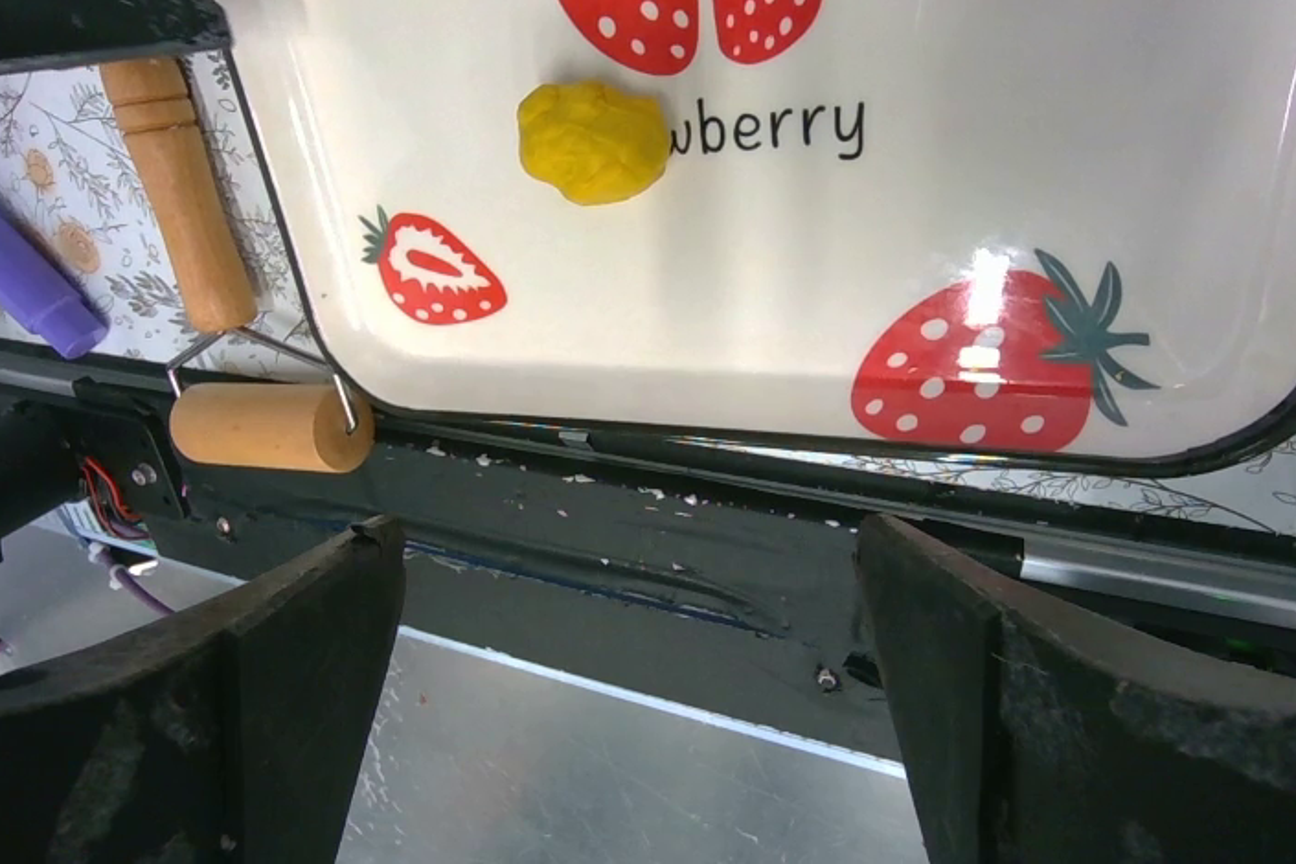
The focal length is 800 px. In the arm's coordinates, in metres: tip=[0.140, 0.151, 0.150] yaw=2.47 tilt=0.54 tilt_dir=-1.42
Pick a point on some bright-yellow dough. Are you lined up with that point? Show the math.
Bright-yellow dough: at (591, 129)
Going straight down, the gripper lands at: (808, 290)
Offset right in the picture: about -0.065 m
Offset up in the picture: about 0.051 m
Picture right, in the arm's axes = (cos(yaw), sin(yaw)) = (cos(2.47), sin(2.47)) = (-0.783, 0.622)
Picture up, in the arm's axes = (-sin(yaw), cos(yaw)) = (-0.622, -0.783)
Move = offset right * picture right + offset up * picture up = -0.065 * (-0.783, 0.622) + 0.051 * (-0.622, -0.783) = (0.019, -0.080) m
Goal = tip + move = (0.140, 0.151) + (0.019, -0.080) = (0.159, 0.071) m
Length of the move = sqrt(0.019^2 + (-0.080)^2) = 0.082 m
Lined up (within 0.02 m)? 0.082 >= 0.02, so no
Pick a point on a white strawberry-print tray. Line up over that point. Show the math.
White strawberry-print tray: at (986, 239)
Going straight down, the gripper lands at: (808, 290)
Offset right in the picture: about 0.050 m
Offset up in the picture: about 0.022 m
Picture right, in the arm's axes = (cos(yaw), sin(yaw)) = (cos(2.47), sin(2.47)) = (-0.783, 0.622)
Picture up, in the arm's axes = (-sin(yaw), cos(yaw)) = (-0.622, -0.783)
Move = offset right * picture right + offset up * picture up = 0.050 * (-0.783, 0.622) + 0.022 * (-0.622, -0.783) = (-0.053, 0.014) m
Goal = tip + move = (0.140, 0.151) + (-0.053, 0.014) = (0.087, 0.165) m
Length of the move = sqrt((-0.053)^2 + 0.014^2) = 0.055 m
Lined up before the move (within 0.02 m)? 0.055 >= 0.02, so no
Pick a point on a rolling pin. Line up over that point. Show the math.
Rolling pin: at (245, 423)
Going straight down, the gripper lands at: (808, 290)
Offset right in the picture: about -0.244 m
Offset up in the picture: about -0.084 m
Picture right, in the arm's axes = (cos(yaw), sin(yaw)) = (cos(2.47), sin(2.47)) = (-0.783, 0.622)
Picture up, in the arm's axes = (-sin(yaw), cos(yaw)) = (-0.622, -0.783)
Move = offset right * picture right + offset up * picture up = -0.244 * (-0.783, 0.622) + (-0.084) * (-0.622, -0.783) = (0.243, -0.086) m
Goal = tip + move = (0.140, 0.151) + (0.243, -0.086) = (0.383, 0.065) m
Length of the move = sqrt(0.243^2 + (-0.086)^2) = 0.258 m
Lined up before the move (within 0.02 m)? 0.258 >= 0.02, so no
